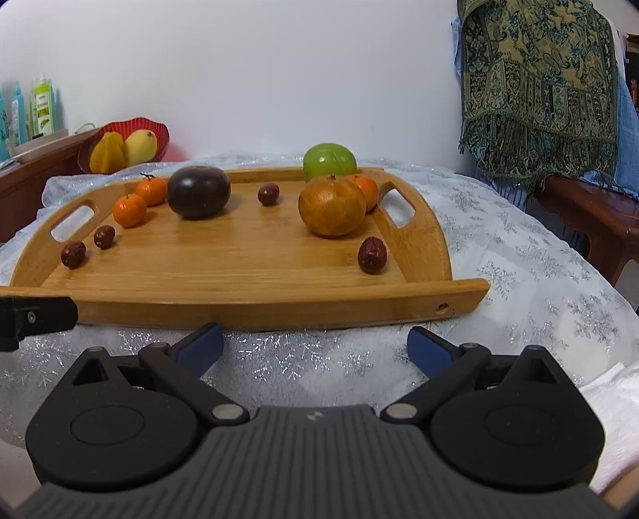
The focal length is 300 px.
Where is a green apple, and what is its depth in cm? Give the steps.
Location: (324, 159)
Edge pixels: (303, 163), (354, 156)
Size in the image = √((354 - 303)² + (163 - 156)²) = 51 px
True size ≈ 5.3 cm
Depth = focal length × true size / size in the image = 300 × 5.3 / 51 = 31.2 cm
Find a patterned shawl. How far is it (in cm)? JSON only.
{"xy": [540, 92], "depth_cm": 49.2}
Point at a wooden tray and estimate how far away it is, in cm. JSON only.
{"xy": [249, 267], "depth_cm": 20.7}
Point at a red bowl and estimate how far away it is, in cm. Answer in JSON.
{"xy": [127, 125], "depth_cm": 57.2}
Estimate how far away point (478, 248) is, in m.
0.249
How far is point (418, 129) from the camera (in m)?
0.663
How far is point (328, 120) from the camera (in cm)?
65.5
